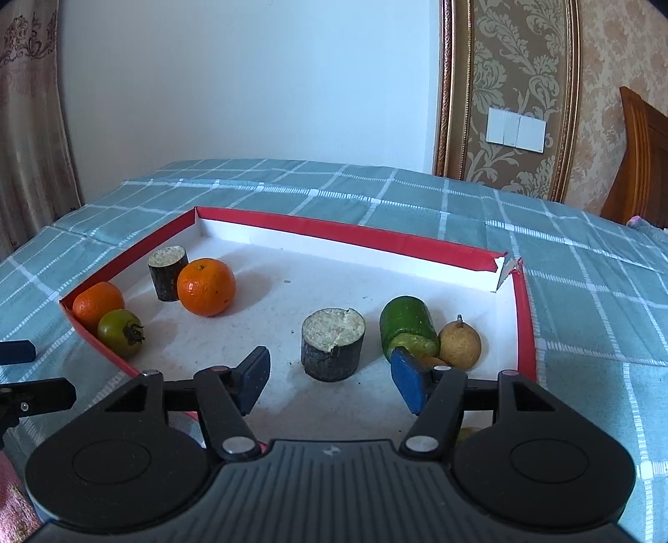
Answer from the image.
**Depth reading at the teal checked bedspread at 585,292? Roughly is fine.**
In this image, the depth of the teal checked bedspread at 585,292 is roughly 0.24 meters.

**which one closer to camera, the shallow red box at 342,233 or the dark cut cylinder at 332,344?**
In this photo, of the shallow red box at 342,233 and the dark cut cylinder at 332,344, the one closer to the camera is the dark cut cylinder.

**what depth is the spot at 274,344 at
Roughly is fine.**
The estimated depth of the spot at 274,344 from the camera is 0.20 meters.

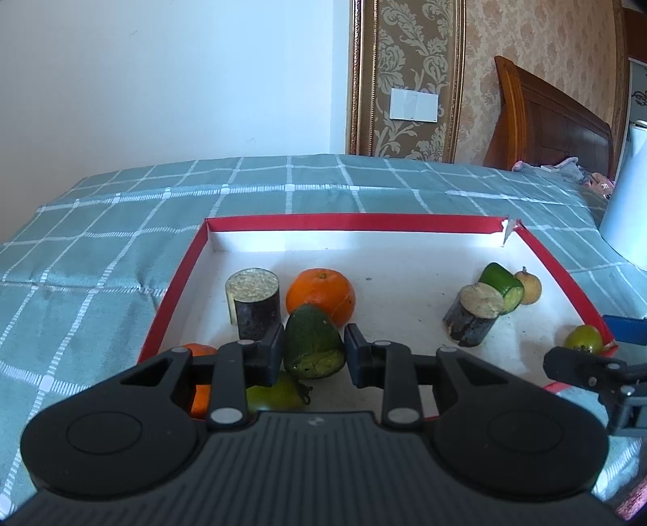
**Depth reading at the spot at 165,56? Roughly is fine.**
In this image, the depth of the spot at 165,56 is roughly 0.55 meters.

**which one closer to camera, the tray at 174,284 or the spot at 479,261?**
In this photo, of the tray at 174,284 and the spot at 479,261, the one closer to the camera is the tray at 174,284.

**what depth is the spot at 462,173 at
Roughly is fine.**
The estimated depth of the spot at 462,173 from the camera is 0.52 meters.

